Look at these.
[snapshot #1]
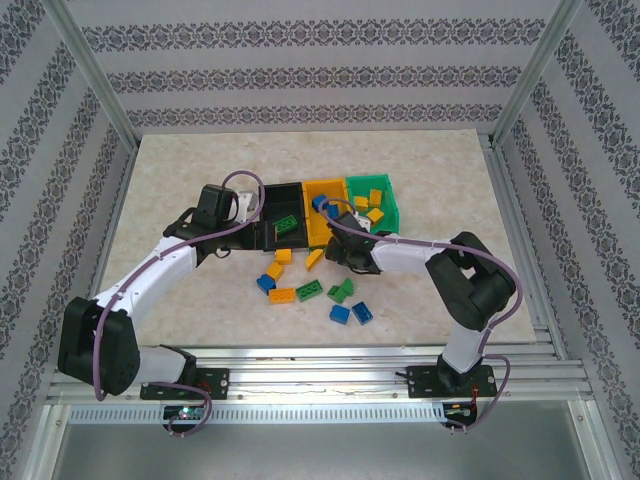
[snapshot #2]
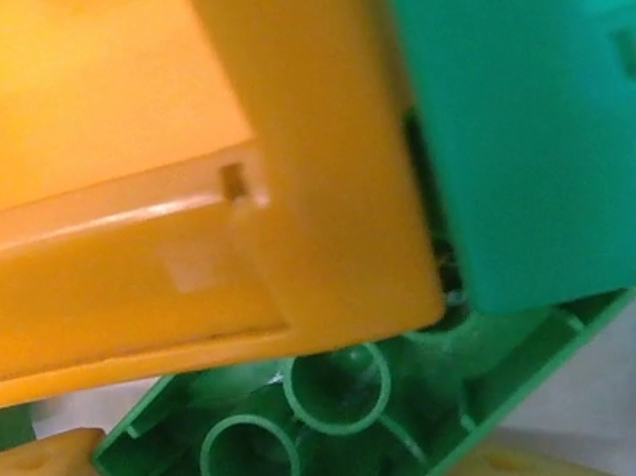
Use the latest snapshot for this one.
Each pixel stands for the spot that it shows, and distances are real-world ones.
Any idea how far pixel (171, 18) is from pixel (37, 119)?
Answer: Estimated: 29 millimeters.
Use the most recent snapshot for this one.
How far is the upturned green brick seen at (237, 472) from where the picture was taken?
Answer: That's 88 millimeters.
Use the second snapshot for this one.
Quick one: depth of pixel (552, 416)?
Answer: Roughly 93 millimeters.
